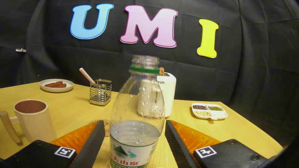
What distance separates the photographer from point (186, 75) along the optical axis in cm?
74.0

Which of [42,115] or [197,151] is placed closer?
[197,151]

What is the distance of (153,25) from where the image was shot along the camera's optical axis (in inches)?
26.46

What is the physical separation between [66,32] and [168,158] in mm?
988

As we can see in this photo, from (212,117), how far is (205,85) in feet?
1.28

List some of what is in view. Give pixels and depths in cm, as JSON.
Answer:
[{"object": "bottle", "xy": [135, 120], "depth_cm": 12.1}, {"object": "table", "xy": [232, 131], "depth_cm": 31.9}]

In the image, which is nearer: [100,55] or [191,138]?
[191,138]

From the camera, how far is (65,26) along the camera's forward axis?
0.67 m

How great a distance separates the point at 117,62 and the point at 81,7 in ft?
1.87

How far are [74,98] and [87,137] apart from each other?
1.466 feet

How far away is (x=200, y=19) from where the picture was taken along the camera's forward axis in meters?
0.67

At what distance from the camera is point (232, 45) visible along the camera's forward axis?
708mm

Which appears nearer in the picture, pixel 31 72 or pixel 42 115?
pixel 42 115

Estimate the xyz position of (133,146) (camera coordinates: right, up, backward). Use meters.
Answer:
(-0.016, -0.078, -0.119)

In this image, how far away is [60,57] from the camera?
71.9 cm

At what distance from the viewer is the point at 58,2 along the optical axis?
2.013 feet

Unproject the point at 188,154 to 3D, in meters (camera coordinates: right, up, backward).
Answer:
(0.032, -0.065, -0.081)

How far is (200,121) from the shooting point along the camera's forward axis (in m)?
0.41
